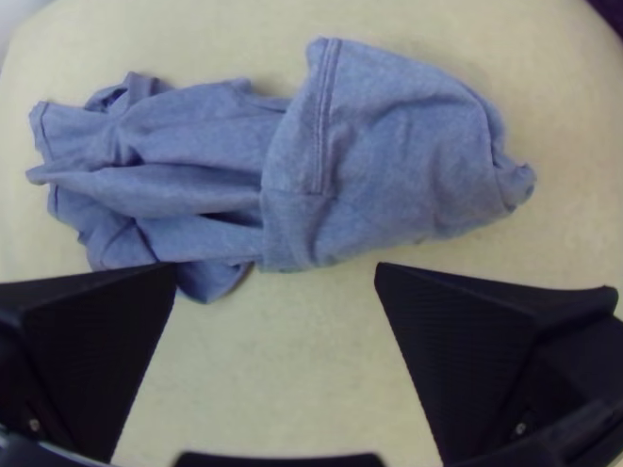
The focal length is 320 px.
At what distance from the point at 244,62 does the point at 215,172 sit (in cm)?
11.9

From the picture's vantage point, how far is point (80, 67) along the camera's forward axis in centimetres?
29.1

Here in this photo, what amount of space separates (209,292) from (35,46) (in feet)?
1.751

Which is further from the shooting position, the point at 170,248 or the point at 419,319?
the point at 170,248

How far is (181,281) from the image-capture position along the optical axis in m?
0.235

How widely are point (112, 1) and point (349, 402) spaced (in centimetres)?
52.5

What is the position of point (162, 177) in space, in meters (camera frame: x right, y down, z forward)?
(-0.093, -0.034, 0.186)

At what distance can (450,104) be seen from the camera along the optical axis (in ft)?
0.458

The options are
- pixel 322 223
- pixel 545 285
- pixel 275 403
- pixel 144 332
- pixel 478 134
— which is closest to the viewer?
pixel 144 332

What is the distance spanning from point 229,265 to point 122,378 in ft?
0.549

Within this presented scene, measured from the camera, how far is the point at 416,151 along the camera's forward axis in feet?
0.475

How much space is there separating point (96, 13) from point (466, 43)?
451mm

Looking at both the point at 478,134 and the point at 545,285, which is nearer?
the point at 478,134

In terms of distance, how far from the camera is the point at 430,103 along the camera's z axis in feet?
0.465

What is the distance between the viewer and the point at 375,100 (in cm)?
14.7

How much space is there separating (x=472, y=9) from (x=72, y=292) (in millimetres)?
310

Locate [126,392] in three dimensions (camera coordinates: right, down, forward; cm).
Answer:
(-4.8, 4.5, 7.0)

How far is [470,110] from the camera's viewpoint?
137mm

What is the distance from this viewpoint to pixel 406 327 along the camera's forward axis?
9.5cm

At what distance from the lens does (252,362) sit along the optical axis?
24.5cm

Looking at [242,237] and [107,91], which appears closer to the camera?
[242,237]

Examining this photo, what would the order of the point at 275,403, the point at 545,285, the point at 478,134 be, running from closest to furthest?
the point at 478,134 → the point at 545,285 → the point at 275,403

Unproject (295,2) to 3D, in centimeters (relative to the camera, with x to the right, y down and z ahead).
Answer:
(-1.0, -20.2, 23.2)
